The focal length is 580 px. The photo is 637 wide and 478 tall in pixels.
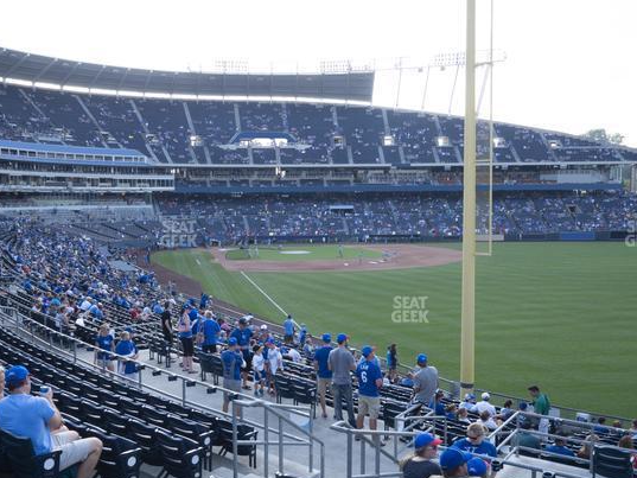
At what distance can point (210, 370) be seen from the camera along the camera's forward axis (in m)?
12.3

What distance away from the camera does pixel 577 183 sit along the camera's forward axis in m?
78.4

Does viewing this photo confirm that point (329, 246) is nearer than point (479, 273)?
No

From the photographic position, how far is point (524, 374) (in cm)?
1774

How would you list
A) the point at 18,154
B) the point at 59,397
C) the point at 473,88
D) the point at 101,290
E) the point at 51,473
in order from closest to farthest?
the point at 51,473 < the point at 59,397 < the point at 473,88 < the point at 101,290 < the point at 18,154

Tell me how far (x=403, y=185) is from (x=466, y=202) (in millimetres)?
66528

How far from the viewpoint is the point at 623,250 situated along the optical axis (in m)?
53.4

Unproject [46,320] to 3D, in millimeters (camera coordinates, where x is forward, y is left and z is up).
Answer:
(15151, 7183, -2163)

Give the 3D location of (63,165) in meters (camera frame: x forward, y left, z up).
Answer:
(64.12, 28.30, 8.16)

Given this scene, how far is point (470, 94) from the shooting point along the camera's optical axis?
12.6 metres

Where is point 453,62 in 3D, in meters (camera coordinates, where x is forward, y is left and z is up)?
(71.83, -16.26, 21.27)

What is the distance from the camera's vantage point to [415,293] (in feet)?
106

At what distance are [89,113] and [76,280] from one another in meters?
55.5

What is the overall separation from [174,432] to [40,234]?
40.2 meters

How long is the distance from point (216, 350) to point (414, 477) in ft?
28.5

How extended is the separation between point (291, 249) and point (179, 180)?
2607cm

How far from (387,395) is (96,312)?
8729mm

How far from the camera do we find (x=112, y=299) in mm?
22126

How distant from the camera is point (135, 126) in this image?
7817 cm

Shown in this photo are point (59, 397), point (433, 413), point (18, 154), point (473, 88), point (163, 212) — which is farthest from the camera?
point (163, 212)

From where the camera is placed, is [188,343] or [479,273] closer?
[188,343]

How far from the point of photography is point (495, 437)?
969cm

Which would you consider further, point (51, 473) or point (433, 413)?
point (433, 413)
